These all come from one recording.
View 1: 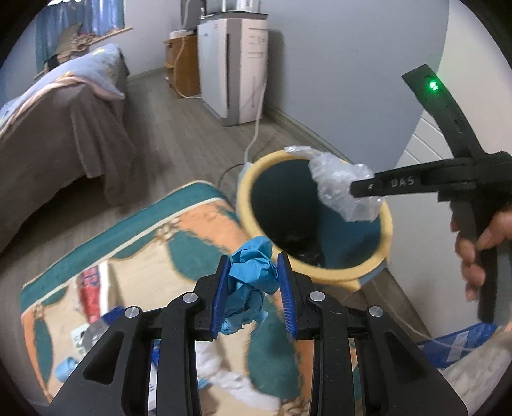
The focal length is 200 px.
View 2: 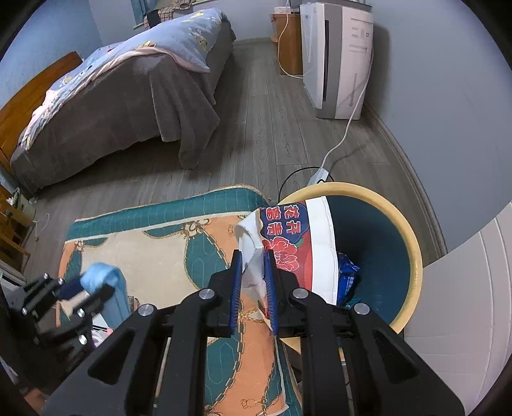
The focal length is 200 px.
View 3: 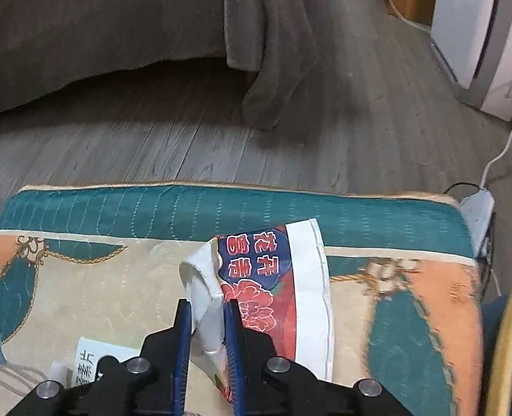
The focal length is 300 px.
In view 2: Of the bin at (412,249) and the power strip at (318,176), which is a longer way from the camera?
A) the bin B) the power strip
B)
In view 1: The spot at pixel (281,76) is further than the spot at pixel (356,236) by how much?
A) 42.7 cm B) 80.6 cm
A)
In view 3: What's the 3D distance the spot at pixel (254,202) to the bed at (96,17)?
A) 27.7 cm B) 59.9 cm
B)
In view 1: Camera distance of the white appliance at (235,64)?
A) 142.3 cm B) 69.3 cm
B)
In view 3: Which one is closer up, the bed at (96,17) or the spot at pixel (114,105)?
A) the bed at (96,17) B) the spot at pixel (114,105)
A)
